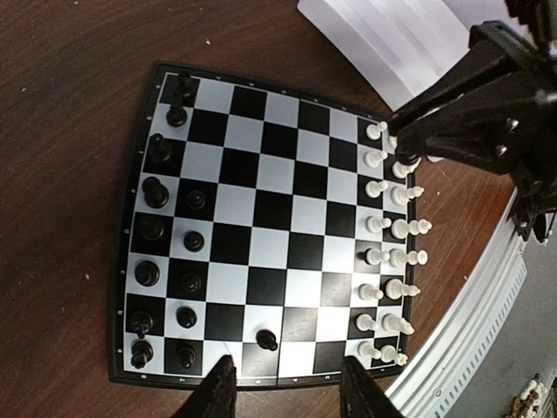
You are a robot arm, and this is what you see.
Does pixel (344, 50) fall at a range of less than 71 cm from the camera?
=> Yep
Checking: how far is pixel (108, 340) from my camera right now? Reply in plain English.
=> It's roughly 18.7 cm from the lens.
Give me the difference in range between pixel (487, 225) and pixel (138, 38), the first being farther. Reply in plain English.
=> Approximately 12.8 cm.
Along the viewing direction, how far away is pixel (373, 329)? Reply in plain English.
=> About 23.7 cm.
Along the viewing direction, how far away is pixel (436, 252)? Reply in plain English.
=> Close to 32.0 cm.
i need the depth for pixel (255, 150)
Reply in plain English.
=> Estimated at 24.5 cm.
